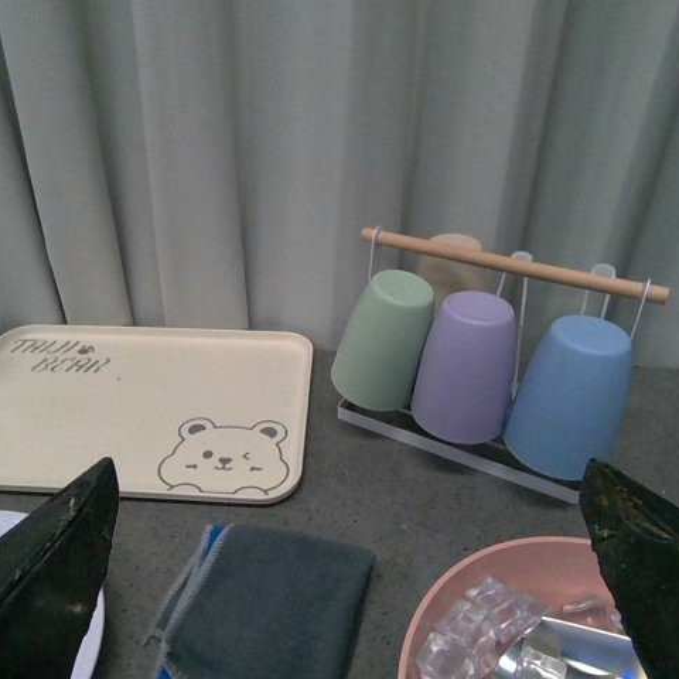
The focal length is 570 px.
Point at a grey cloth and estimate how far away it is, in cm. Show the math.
Position in the image: (265, 600)
Edges: (164, 601), (361, 601)
Size in the image = 361 - 164 = 197 px
Actual size: about 13.5 cm
Depth = focal length * actual size / size in the image = 570 * 13.5 / 197 = 39.1 cm
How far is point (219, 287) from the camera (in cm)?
66.1
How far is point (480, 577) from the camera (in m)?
0.307
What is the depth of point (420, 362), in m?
0.466
